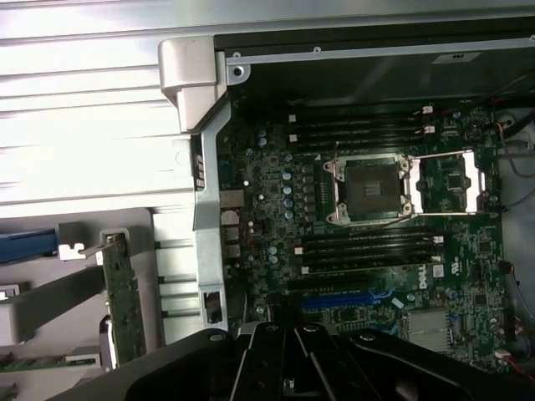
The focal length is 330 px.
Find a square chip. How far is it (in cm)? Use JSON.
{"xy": [372, 185], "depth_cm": 35.3}
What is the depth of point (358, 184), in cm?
35.2
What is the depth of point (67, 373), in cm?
36.5
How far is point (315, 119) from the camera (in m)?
0.348
